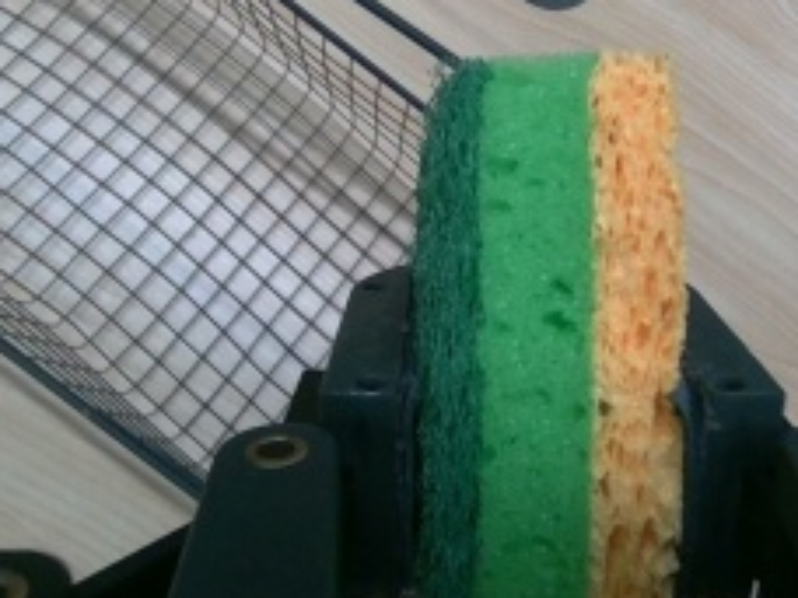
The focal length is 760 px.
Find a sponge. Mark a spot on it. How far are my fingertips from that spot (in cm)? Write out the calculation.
Where the fingertips would meet: at (513, 323), depth ≈ 11.2 cm
Sponge: at (551, 288), depth ≈ 7.2 cm
Forward = object depth - fingertip depth = 7.2 - 11.2 = -4.0 cm
Right of the fingertips ≈ 0.0 cm
Down from the fingertips ≈ -0.6 cm
Distance = sqrt(forward^2 + right^2 + down^2) = sqrt((-4.0)^2 + 0.0^2 + (-0.6)^2) = 4.0 cm
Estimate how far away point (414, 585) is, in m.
0.078
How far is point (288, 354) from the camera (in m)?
0.303
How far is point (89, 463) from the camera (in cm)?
28.3
